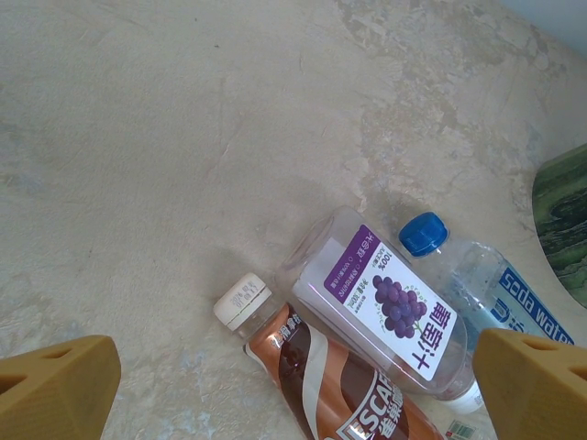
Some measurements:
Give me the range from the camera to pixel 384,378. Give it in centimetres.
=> I'd say 19.8 cm.
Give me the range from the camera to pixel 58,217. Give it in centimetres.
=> I'd say 19.5 cm.
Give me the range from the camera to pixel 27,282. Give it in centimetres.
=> I'd say 18.1 cm.
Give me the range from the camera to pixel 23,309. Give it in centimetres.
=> I'd say 17.8 cm.
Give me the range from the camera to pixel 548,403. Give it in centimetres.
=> I'd say 6.6 cm.
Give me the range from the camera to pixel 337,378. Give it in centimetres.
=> I'd say 18.5 cm.
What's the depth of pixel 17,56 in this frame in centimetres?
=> Somewhere near 20.9 cm.
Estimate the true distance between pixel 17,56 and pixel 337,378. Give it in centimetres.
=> Straight line: 25.8 cm.
